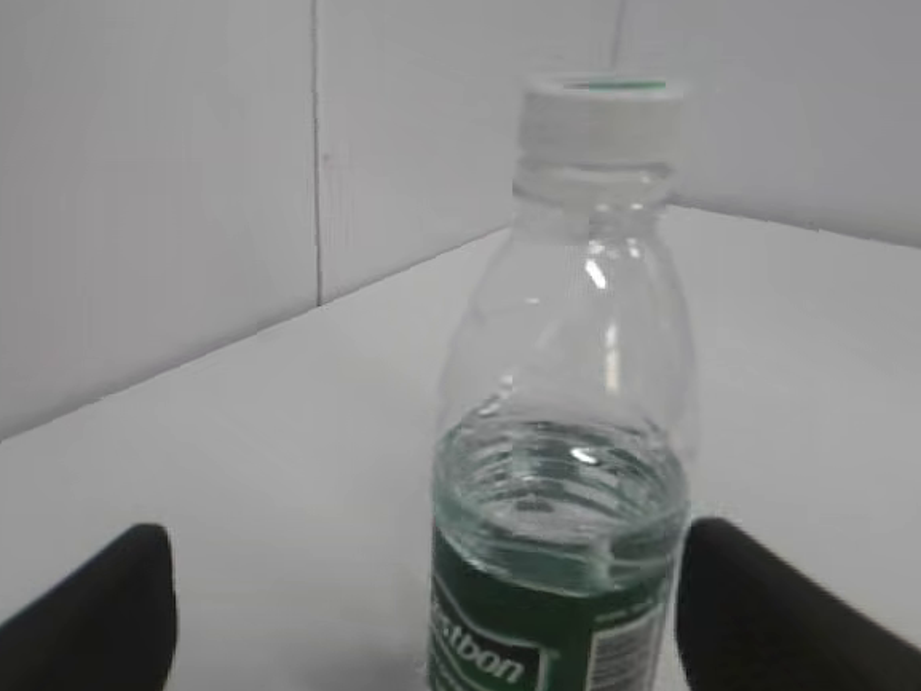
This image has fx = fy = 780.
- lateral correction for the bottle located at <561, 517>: Right.
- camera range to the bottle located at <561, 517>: 16.5 cm.
